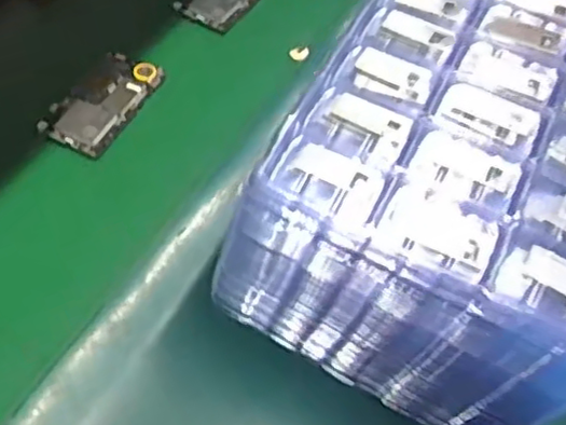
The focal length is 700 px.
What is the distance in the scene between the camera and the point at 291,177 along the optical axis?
0.403m

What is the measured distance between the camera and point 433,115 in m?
0.451

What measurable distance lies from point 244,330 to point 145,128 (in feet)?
0.709

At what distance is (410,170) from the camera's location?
16.29 inches

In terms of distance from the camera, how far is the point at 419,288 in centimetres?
38.5

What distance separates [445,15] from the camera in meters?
0.517

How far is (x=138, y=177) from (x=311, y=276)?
0.246m

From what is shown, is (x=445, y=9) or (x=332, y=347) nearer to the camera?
(x=332, y=347)

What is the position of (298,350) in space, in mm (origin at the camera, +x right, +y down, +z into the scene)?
(7, 93, 489)

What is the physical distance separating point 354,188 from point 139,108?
0.277 m

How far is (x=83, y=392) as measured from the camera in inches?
17.22

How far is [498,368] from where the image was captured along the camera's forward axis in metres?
0.404

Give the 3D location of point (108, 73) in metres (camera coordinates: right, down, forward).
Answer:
(-0.160, -0.126, 0.622)

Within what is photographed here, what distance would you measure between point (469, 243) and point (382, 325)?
67mm

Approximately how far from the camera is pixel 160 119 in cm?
61.5

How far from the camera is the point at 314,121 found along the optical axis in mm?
431

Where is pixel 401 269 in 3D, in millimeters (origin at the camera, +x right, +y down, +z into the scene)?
(58, 29, 382)

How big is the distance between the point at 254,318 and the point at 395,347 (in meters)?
0.098

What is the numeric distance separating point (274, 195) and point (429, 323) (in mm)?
107
